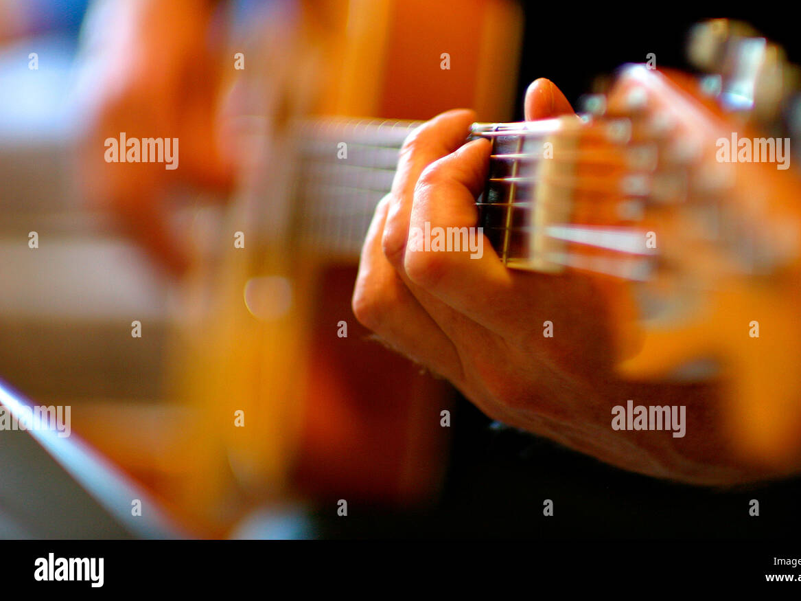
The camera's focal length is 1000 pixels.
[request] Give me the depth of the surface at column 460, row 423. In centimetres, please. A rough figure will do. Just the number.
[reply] 45
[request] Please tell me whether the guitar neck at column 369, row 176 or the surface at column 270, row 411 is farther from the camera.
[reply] surface at column 270, row 411
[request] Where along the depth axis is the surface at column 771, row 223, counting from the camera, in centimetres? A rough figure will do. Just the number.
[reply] 24
